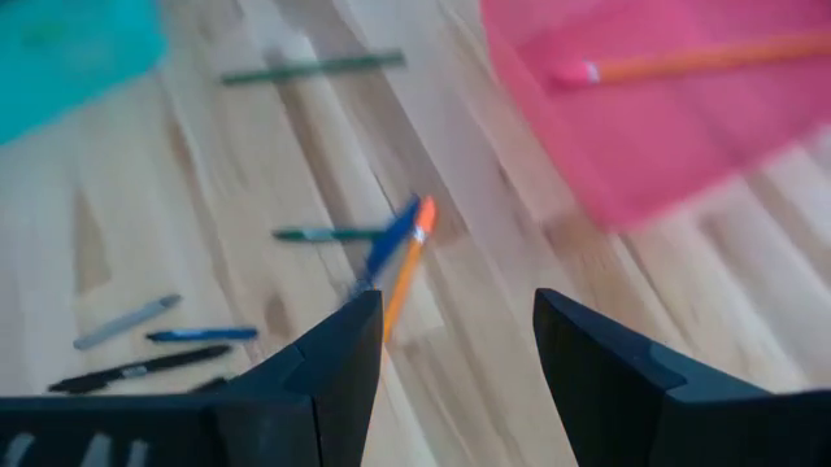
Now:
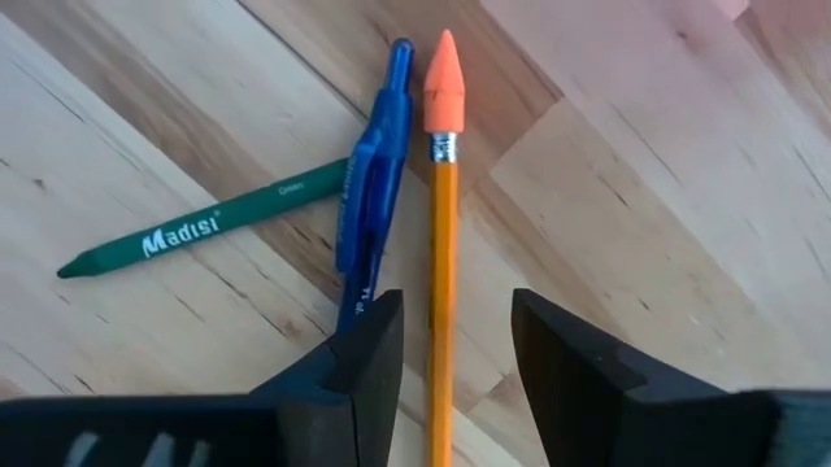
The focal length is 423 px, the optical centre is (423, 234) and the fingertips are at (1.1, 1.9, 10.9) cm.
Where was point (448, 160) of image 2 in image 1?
[417, 238]
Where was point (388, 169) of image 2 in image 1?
[396, 234]
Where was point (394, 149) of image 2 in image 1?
[400, 228]
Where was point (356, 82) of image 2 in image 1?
[397, 202]
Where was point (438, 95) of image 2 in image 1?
[422, 215]
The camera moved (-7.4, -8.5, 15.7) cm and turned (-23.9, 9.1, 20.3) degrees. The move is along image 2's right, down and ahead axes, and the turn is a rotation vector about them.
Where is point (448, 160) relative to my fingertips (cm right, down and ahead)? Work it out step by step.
Same point in image 1: (417, 238)
Lens distortion: small
With the camera's turn undone = (417, 238) rotated by (23.9, -9.1, -20.3) degrees = (314, 69)
Parallax in x = 314 - 448 = -134 px
Pixels from centre = 314 - 423 = -109 px
Depth = (focal length * move right - pixels from centre * move ahead) / parallax = (423 * (-7.4) - (-109) * 15.7) / (-134) = (-3130.2 - (-1711.3)) / (-134) = -1418.9 / (-134) = 10.6 cm
Right of the camera = (x - centre x) * depth / focal length = (448 - 423) * 10.6 / 423 = 0.6 cm
Down from the camera = (y - centre y) * depth / focal length = (160 - 234) * 10.6 / 423 = -1.9 cm
From the fingertips = (right, down, depth) - fingertips = (0.6, -1.9, 10.6) - (1.1, 1.9, 10.9) = (-0.5, -3.8, -0.3) cm
If I closed now, would that point be between the fingertips? no
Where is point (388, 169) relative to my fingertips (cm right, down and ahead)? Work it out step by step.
Same point in image 1: (396, 234)
Lens distortion: small
With the camera's turn undone = (396, 234) rotated by (23.9, -9.1, -20.3) degrees = (290, 72)
Parallax in x = 290 - 388 = -98 px
Pixels from centre = 290 - 423 = -133 px
Depth = (focal length * move right - pixels from centre * move ahead) / parallax = (423 * (-7.4) - (-133) * 15.7) / (-98) = (-3130.2 - (-2088.1)) / (-98) = -1042.1 / (-98) = 10.6 cm
Right of the camera = (x - centre x) * depth / focal length = (388 - 423) * 10.6 / 423 = -0.9 cm
Down from the camera = (y - centre y) * depth / focal length = (169 - 234) * 10.6 / 423 = -1.6 cm
From the fingertips = (right, down, depth) - fingertips = (-0.9, -1.6, 10.6) - (1.1, 1.9, 10.9) = (-2.0, -3.5, -0.3) cm
If I closed now, would that point be between the fingertips? no
